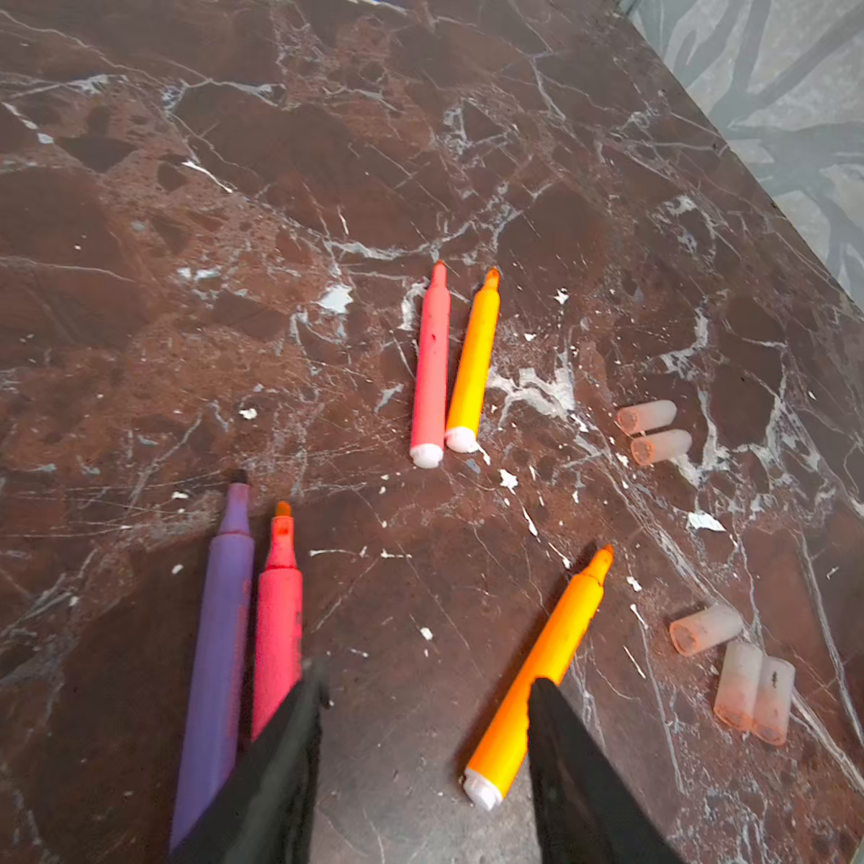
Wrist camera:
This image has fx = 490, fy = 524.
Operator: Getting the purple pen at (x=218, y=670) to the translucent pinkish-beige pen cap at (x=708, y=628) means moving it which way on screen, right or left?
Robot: right
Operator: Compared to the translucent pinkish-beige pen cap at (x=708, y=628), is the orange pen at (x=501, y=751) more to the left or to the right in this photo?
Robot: left
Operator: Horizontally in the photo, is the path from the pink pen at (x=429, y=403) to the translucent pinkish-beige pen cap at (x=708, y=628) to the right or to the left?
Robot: right
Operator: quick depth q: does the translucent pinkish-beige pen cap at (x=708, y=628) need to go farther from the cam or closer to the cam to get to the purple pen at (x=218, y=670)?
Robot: closer
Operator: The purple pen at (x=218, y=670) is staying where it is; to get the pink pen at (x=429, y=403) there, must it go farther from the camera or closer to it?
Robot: closer
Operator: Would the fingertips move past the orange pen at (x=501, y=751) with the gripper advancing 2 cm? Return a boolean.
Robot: False
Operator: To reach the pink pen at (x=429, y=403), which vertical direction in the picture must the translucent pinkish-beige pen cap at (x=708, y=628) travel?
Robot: up
